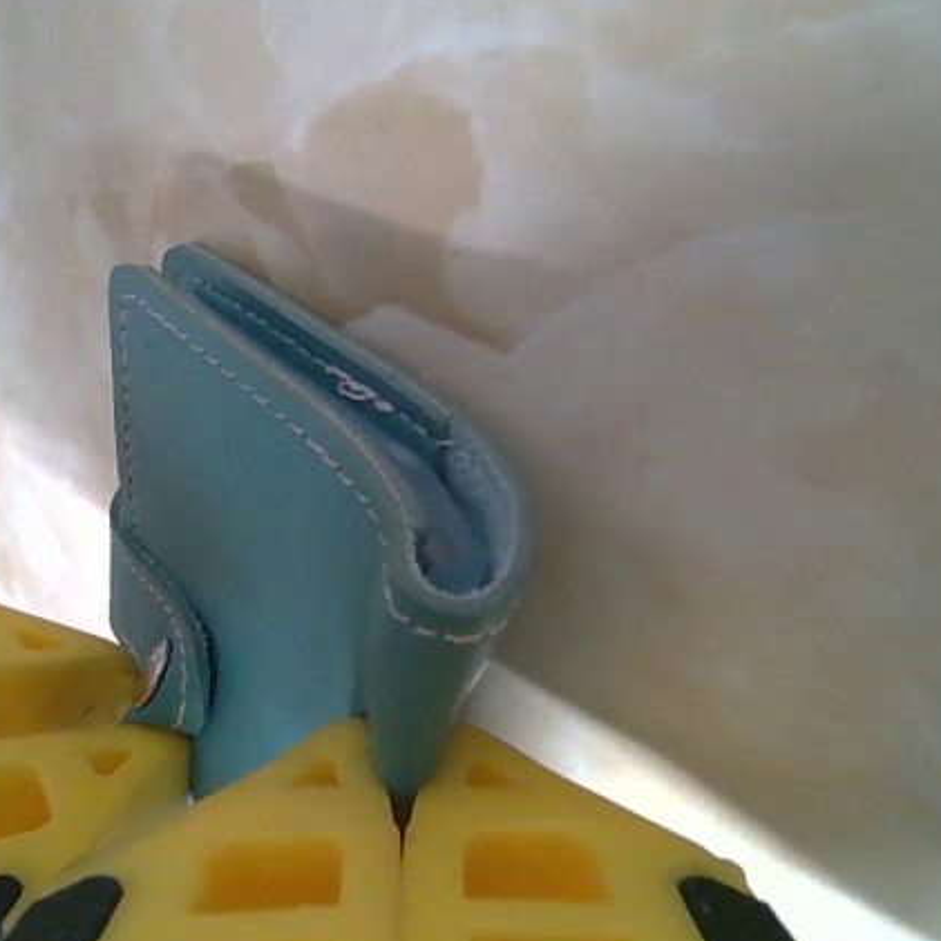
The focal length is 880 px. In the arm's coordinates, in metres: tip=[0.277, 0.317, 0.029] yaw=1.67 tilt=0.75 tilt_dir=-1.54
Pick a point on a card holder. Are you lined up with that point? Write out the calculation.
Card holder: pixel (322, 528)
Where the gripper would land, going straight down: (517, 690)
Gap right in the picture ≈ -0.009 m
Gap up in the picture ≈ 0.027 m
Picture right, in the arm's axes = (cos(yaw), sin(yaw)) = (cos(1.67), sin(1.67)) = (-0.099, 0.995)
Picture up, in the arm's axes = (-sin(yaw), cos(yaw)) = (-0.995, -0.099)
Move = gap right × picture right + gap up × picture up = -0.009 × (-0.099, 0.995) + 0.027 × (-0.995, -0.099) = (-0.026, -0.012) m
Goal = tip + move = (0.277, 0.317) + (-0.026, -0.012) = (0.251, 0.305) m
Length of the move = √((-0.026)² + (-0.012)²) = 0.029 m
Lined up (within 0.02 m)? 0.029 ≥ 0.02, so no
